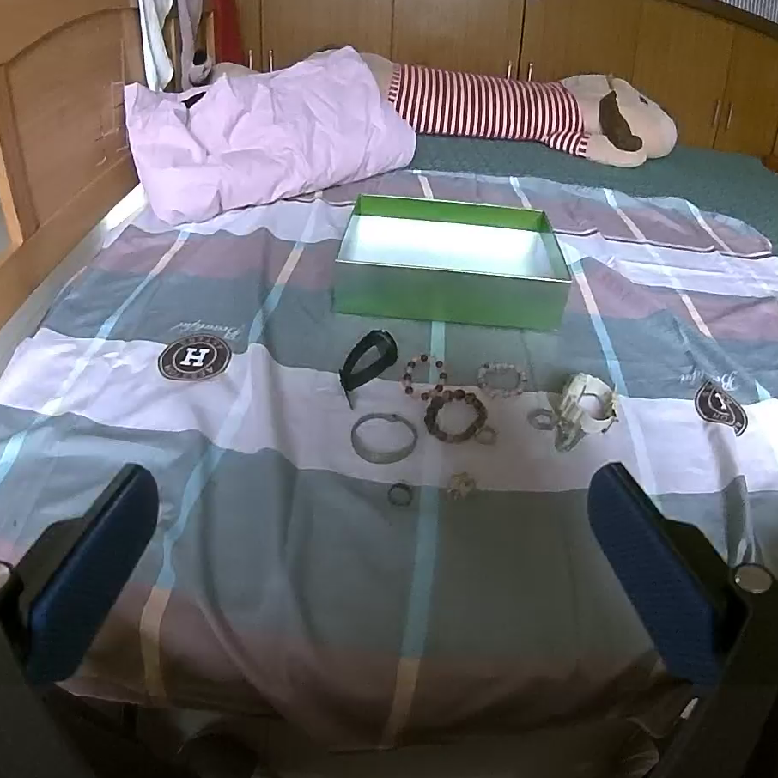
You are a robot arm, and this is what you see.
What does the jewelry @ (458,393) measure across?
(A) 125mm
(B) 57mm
B
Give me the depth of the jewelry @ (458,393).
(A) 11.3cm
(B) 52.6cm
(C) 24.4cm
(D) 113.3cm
B
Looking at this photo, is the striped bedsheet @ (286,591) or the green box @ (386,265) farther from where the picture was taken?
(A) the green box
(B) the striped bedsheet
A
